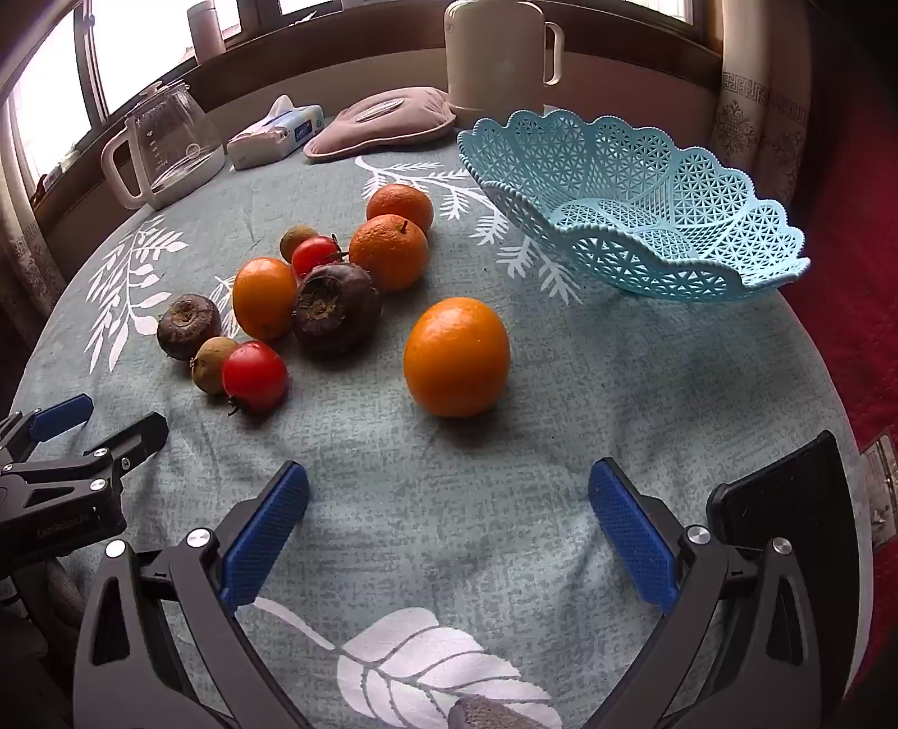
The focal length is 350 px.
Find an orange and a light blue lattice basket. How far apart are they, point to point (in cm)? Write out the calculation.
Orange: at (456, 358), depth ≈ 10.8 cm
Light blue lattice basket: at (646, 216), depth ≈ 20.3 cm
Difference across the image ≈ 18.0 cm
Depth difference = 20.3 - 10.8 = 9.5 cm
Distance = √(difference across the image² + depth difference²) = √(18.0² + 9.5²) = 20.4 cm
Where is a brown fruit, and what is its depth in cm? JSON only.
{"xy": [207, 365], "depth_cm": 12.8}
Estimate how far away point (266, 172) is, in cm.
30.8
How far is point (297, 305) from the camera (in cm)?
14.2
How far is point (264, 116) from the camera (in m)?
0.471
